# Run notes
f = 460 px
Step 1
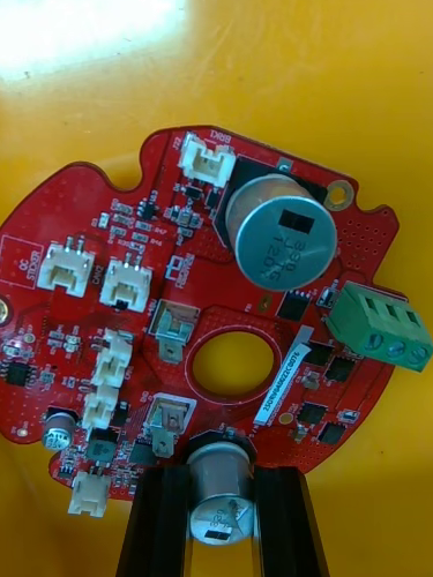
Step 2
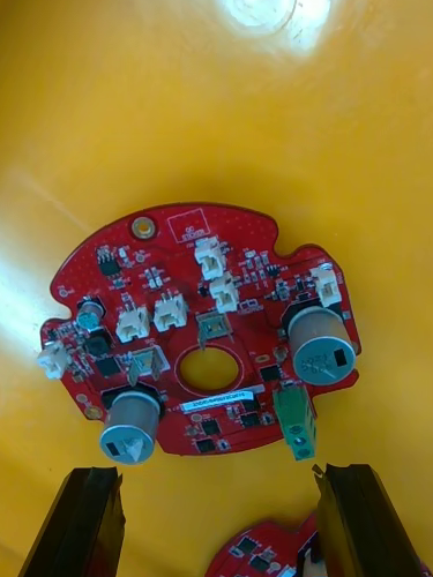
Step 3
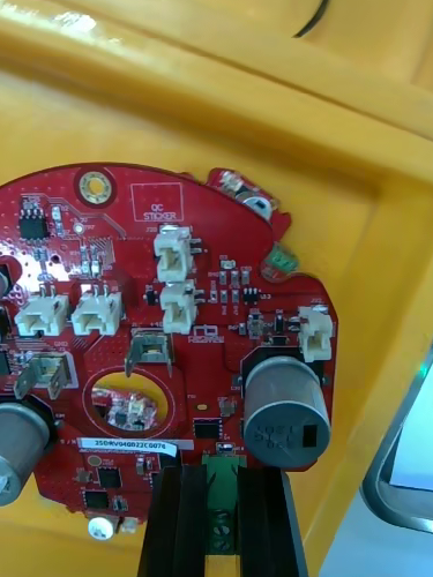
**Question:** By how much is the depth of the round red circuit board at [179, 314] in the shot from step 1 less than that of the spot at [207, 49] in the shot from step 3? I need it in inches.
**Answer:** 2.3 inches

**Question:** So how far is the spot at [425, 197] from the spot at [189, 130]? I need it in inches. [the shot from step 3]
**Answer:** 4.5 inches

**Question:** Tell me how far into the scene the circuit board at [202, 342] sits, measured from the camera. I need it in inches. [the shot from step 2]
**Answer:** 5.2 inches

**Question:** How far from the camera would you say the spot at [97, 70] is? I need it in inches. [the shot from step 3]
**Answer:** 6.6 inches

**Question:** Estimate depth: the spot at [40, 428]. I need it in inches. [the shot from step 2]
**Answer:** 6.4 inches

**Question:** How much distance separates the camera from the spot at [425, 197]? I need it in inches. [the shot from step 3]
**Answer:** 7.6 inches

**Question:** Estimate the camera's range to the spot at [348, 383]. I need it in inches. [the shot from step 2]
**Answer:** 5.6 inches

